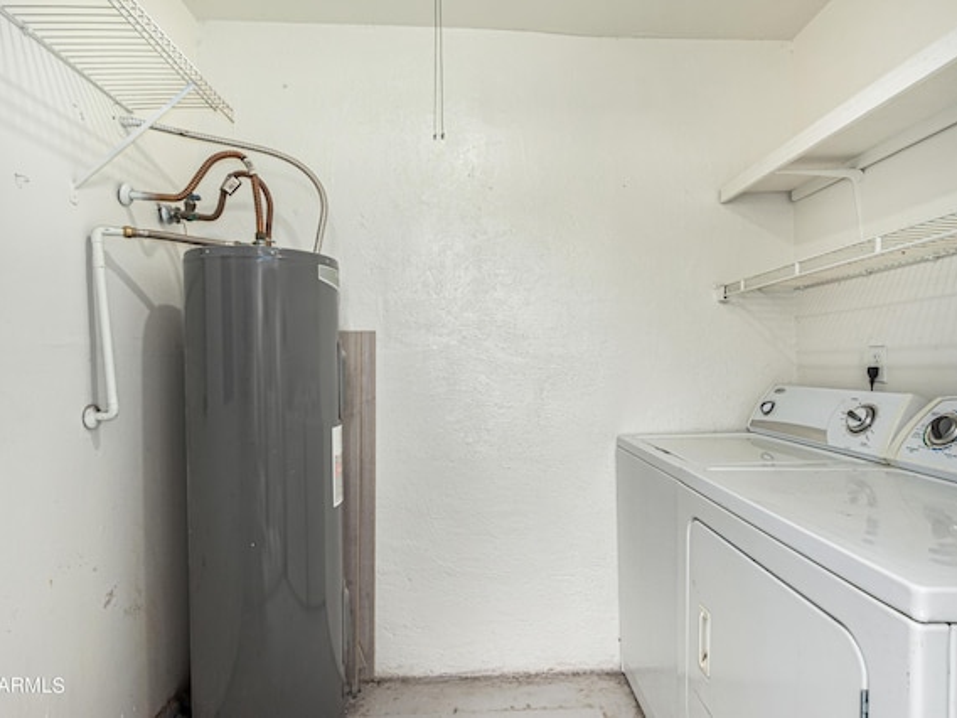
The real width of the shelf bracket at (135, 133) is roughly 0.02m.
